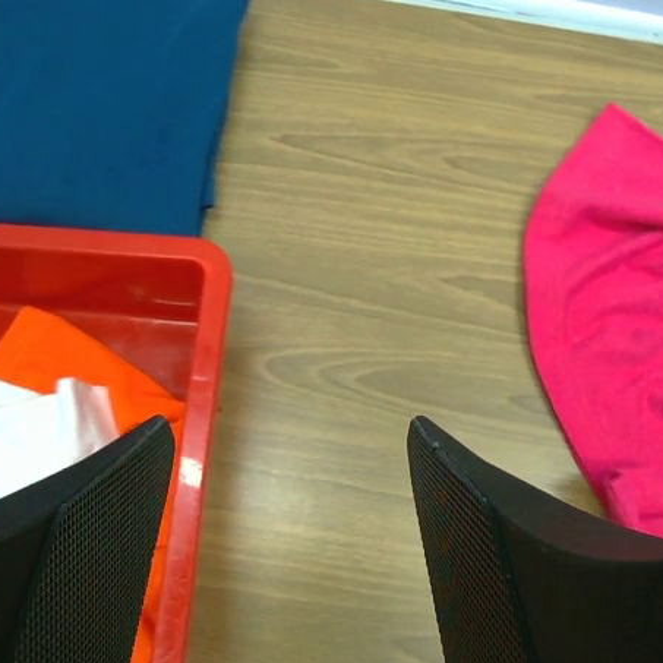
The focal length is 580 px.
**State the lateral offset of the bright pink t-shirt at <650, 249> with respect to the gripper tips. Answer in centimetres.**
23.3 cm right.

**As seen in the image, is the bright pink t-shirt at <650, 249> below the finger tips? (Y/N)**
N.

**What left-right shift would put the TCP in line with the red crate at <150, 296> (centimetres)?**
8.7 cm left.

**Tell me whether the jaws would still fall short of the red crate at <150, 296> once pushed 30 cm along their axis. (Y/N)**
N.

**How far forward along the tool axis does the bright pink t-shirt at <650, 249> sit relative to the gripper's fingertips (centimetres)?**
About 21.7 cm.

